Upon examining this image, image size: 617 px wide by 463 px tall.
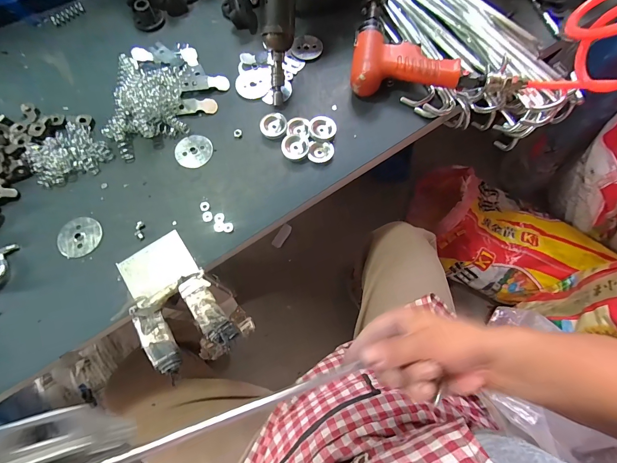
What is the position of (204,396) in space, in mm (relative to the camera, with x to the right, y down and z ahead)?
(-160, 256, 466)

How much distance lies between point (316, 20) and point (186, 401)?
2.015 ft

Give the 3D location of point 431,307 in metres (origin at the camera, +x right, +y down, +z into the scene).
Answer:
(0.179, 0.110, 0.424)

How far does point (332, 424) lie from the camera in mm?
332

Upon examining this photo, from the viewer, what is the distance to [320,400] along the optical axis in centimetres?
38.4

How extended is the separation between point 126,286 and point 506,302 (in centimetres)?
90.2

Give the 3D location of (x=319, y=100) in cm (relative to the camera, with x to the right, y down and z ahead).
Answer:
(1.6, -18.4, 41.1)

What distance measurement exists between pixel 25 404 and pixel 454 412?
3.177 feet

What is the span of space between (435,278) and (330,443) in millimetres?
294

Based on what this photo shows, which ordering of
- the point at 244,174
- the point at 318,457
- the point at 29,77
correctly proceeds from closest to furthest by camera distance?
1. the point at 318,457
2. the point at 244,174
3. the point at 29,77

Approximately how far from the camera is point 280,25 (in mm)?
359

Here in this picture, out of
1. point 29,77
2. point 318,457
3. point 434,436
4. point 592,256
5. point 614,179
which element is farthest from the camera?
point 592,256

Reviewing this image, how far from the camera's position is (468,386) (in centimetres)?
24.2

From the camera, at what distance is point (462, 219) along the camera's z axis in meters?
0.77

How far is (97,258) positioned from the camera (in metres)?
0.34

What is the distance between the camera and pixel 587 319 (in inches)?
24.79

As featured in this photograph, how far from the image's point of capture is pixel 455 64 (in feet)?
1.23

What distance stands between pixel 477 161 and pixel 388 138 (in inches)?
35.98

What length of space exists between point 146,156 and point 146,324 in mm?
212

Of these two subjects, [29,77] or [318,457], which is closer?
[318,457]

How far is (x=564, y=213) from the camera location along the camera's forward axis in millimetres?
940

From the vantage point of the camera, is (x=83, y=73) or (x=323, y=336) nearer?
(x=83, y=73)

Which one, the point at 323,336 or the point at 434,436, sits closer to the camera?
the point at 434,436
